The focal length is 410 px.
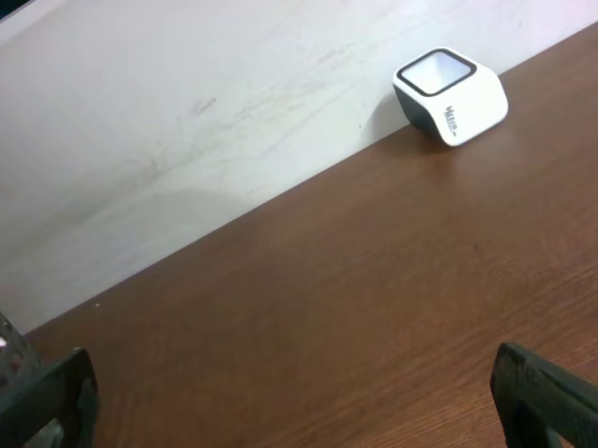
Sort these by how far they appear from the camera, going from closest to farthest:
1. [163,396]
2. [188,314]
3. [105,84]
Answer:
[163,396] < [188,314] < [105,84]

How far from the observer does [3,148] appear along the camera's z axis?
565 mm

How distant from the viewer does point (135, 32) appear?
52.1cm

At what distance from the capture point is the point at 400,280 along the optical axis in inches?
14.19

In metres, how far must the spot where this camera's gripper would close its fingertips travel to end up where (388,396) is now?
0.209

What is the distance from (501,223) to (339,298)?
0.523 ft

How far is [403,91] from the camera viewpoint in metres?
0.520

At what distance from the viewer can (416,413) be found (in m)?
0.257

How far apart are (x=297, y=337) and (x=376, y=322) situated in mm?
76

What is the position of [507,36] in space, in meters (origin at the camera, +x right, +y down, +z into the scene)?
(0.302, -0.272, 0.583)

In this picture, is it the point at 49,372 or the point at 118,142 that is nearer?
the point at 49,372

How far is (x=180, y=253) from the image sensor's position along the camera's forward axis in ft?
2.129

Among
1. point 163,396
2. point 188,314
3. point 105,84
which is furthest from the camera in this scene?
point 105,84

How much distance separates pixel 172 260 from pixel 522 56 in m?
0.618

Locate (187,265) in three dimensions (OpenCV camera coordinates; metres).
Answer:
(-0.166, 0.062, 0.601)

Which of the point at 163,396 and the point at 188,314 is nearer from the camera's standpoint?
the point at 163,396

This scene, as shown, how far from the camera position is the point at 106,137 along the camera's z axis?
1.887 ft

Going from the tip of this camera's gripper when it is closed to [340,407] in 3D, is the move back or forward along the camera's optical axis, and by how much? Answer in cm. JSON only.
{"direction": "forward", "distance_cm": 19.2}

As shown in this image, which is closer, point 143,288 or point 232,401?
point 232,401

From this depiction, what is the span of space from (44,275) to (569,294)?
717 mm

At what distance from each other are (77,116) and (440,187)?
48.9cm

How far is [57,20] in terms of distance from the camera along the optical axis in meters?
0.506

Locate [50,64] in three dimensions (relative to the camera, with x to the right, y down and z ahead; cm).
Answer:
(-32.7, -21.0, 52.6)

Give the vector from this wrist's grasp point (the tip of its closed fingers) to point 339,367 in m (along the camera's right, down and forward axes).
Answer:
(0.033, 0.079, 0.221)

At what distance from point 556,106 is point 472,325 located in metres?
0.325

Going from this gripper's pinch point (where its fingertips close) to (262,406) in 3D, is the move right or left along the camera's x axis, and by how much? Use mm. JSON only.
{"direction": "left", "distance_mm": 28}

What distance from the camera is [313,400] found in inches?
11.92
